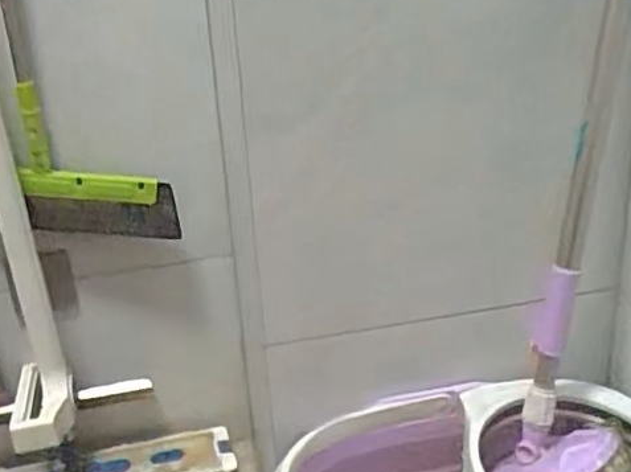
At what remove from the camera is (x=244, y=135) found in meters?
0.825

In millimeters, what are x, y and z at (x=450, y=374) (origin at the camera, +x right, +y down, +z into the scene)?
(151, 155, 886)

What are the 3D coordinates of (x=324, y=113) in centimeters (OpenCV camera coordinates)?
(0.9, -12.5, 76.8)

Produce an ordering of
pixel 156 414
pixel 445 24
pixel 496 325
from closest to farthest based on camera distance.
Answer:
pixel 445 24
pixel 496 325
pixel 156 414

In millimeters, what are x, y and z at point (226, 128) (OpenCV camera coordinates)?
(-98, -119, 830)

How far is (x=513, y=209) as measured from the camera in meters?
0.816

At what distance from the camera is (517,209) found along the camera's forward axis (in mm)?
816

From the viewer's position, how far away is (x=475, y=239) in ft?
2.733

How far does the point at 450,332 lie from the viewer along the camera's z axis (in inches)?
34.42

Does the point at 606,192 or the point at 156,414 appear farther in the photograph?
the point at 156,414

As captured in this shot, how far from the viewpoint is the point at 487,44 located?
842mm

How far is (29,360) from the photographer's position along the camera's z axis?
95.4 cm

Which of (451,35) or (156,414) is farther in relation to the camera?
(156,414)

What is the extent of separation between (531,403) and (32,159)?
2.011 ft

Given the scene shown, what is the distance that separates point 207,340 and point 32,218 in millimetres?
281

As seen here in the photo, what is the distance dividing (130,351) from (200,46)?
1.449 feet

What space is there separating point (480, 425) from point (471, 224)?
209mm

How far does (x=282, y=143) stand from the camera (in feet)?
2.668

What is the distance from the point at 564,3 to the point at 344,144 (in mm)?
280

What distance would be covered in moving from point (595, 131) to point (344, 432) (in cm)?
41.1

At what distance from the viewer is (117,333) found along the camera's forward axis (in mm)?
999

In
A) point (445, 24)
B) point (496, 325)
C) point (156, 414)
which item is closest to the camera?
point (445, 24)
